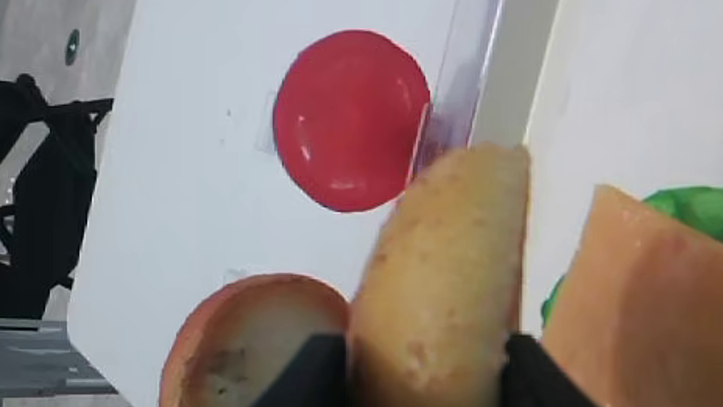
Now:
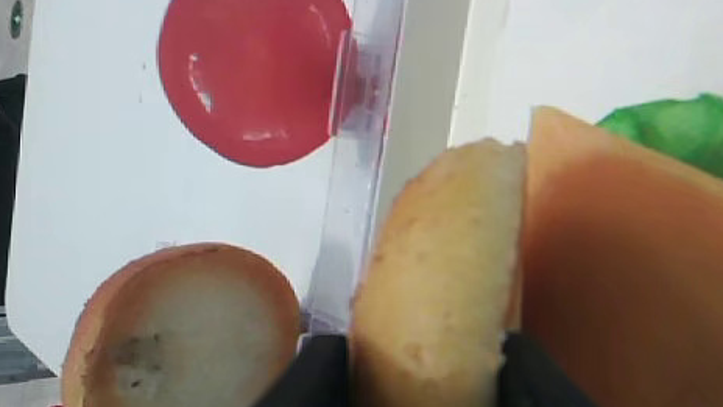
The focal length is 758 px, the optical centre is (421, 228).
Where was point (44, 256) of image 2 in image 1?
[112, 275]
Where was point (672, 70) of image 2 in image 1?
[708, 162]
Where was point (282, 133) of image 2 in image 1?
[363, 184]
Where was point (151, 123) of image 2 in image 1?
[230, 164]
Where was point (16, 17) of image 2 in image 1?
[72, 46]
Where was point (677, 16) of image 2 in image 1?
[714, 117]
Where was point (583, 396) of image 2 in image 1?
on the gripper
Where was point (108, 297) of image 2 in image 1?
[209, 313]
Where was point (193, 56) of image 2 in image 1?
[302, 117]
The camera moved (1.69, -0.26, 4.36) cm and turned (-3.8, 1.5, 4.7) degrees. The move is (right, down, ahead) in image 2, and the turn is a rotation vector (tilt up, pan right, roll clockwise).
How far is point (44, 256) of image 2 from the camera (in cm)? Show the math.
In image 1: (112, 275)
Lens distortion: small
Without the rotation = (112, 275) rotated by (3.8, -1.5, -4.7) degrees = (92, 251)
Disparity in x = 92 − 44 = 48 px
Pixels from centre = 92 − 421 = -329 px
Depth = (focal length × move right − pixels from centre × move ahead) / disparity = (758 × 1.69 − (-329) × 4.36) / 48 = (1281.02 − (-1434.44)) / 48 = 2715.46 / 48 = 56.6 cm
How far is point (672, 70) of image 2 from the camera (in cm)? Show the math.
In image 1: (708, 162)
Lens distortion: small
Without the rotation = (708, 162) rotated by (3.8, -1.5, -4.7) degrees = (680, 89)
Disparity in y = 89 − 70 = 19 px
Pixels from centre = 89 − 228 = -139 px
Depth = (focal length × move down − pixels from centre × move ahead) / disparity = (758 × (-0.26) − (-139) × 4.36) / 19 = (-197.08 − (-606.04)) / 19 = 408.96 / 19 = 21.5 cm
